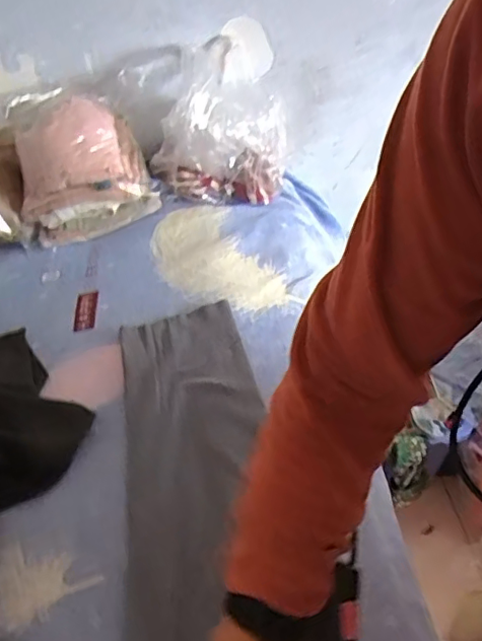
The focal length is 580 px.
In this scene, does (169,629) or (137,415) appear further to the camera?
(137,415)

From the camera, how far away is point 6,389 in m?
0.680

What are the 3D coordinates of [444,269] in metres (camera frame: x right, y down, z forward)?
(0.103, -0.026, 0.292)

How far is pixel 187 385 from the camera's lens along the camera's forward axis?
674 mm

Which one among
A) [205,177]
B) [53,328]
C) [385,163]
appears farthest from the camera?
[205,177]

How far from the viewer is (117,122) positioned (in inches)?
35.71

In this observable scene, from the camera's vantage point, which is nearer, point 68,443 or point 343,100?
point 68,443

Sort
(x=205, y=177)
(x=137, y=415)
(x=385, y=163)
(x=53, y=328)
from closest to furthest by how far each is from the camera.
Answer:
1. (x=385, y=163)
2. (x=137, y=415)
3. (x=53, y=328)
4. (x=205, y=177)

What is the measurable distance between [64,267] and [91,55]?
0.347m

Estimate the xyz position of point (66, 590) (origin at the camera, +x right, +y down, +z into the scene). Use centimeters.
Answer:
(-15.9, 24.5, 54.8)

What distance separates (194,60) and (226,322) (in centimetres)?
45.3

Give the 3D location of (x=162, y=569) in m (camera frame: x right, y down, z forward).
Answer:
(-0.072, 0.228, 0.551)

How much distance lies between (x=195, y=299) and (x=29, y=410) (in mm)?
247

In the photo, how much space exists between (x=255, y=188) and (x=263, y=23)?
26.0cm

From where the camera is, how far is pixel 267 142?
0.879 meters

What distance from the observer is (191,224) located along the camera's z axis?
89.1 centimetres

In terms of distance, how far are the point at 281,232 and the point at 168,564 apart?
0.515m

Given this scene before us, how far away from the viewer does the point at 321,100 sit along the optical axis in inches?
39.11

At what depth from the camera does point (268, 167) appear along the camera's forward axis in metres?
0.903

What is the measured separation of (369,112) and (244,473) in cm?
70.7

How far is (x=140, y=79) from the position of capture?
3.010ft

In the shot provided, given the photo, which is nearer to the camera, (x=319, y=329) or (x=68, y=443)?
(x=319, y=329)

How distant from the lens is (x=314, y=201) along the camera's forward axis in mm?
1011
